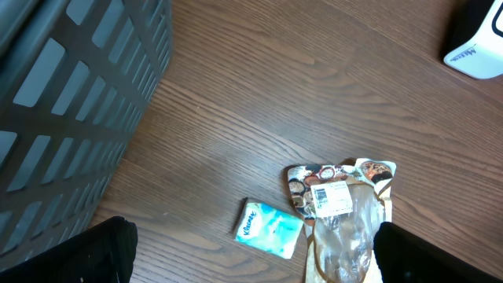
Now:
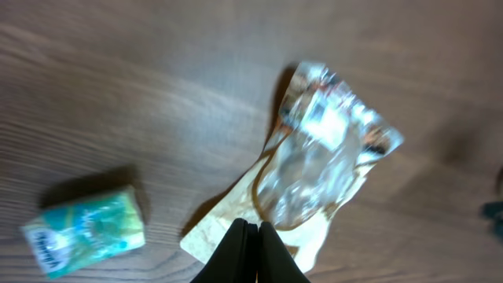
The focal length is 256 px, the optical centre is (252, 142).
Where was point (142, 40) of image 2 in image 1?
[256, 107]
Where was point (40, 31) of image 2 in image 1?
[203, 97]
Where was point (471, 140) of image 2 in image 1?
out of view
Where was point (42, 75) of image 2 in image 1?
[197, 121]
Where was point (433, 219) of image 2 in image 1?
out of view
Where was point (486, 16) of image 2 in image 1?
out of view
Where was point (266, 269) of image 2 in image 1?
on the gripper
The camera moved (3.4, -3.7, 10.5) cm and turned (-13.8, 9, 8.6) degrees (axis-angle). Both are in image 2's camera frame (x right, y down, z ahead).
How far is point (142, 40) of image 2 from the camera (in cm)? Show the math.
Match in image 1: (256, 107)
Lens distortion: small
Without the rotation = (256, 107) rotated by (13.8, -9, -8.6) degrees = (204, 43)
Disparity in x = 204 - 142 = 62 px
Pixels from centre = 204 - 252 = -48 px
Depth = (focal length · move right - pixels from centre · move ahead) / disparity = (256 · 3.4 - (-48) · 10.5) / 62 = (870.4 - (-504)) / 62 = 1374.4 / 62 = 22.2 cm
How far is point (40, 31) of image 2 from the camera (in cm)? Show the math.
Match in image 1: (203, 97)
Lens distortion: small
Without the rotation = (203, 97) rotated by (13.8, -9, -8.6) degrees = (142, 38)
Disparity in x = 142 - 40 = 102 px
Pixels from centre = 142 - 252 = -110 px
Depth = (focal length · move right - pixels from centre · move ahead) / disparity = (256 · 3.4 - (-110) · 10.5) / 102 = (870.4 - (-1155)) / 102 = 2025.4 / 102 = 19.9 cm
